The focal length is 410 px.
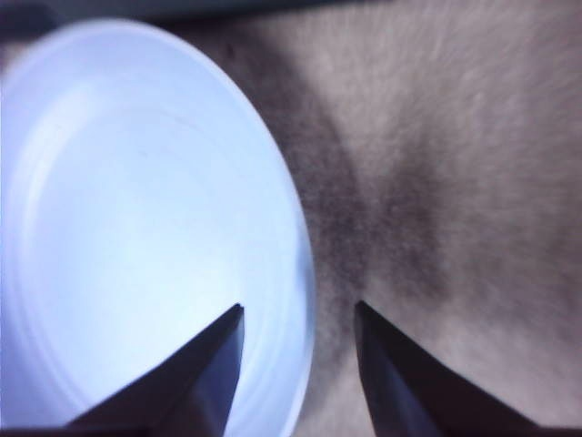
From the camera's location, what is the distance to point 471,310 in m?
0.128

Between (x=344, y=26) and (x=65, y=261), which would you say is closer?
(x=344, y=26)

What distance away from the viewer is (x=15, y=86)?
18.6cm

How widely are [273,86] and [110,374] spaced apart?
0.151 meters

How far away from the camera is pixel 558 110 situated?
117 millimetres

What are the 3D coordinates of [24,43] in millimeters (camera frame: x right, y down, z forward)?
(-144, -91, 216)

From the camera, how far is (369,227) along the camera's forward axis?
0.142 metres

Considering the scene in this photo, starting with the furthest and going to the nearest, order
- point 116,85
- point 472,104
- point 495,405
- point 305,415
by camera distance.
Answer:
point 116,85 → point 305,415 → point 472,104 → point 495,405

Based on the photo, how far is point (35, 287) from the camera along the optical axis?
21.3cm

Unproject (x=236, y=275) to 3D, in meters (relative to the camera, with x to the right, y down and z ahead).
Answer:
(-0.025, 0.023, 0.164)

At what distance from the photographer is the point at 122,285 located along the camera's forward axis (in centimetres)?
19.1

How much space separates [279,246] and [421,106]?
0.069 meters

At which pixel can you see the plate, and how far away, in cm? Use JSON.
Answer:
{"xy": [137, 228], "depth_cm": 18.6}

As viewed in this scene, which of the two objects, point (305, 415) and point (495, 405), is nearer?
point (495, 405)

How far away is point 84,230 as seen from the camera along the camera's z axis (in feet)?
0.656

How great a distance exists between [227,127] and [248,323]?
77 millimetres

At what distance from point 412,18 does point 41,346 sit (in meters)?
0.223

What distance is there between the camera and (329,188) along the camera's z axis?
0.483 feet
